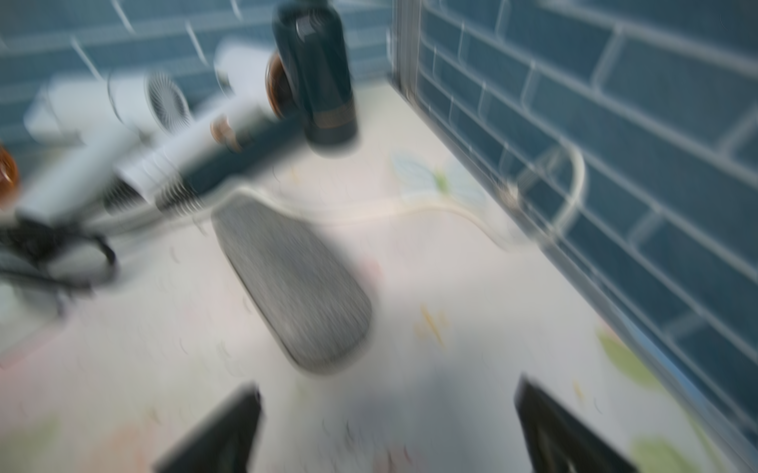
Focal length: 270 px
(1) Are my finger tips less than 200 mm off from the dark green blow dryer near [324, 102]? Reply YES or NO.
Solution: NO
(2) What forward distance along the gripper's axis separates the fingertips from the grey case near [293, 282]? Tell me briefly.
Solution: That'd be 84 mm.
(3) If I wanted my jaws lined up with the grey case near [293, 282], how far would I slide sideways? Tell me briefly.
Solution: Should be 59 mm left.
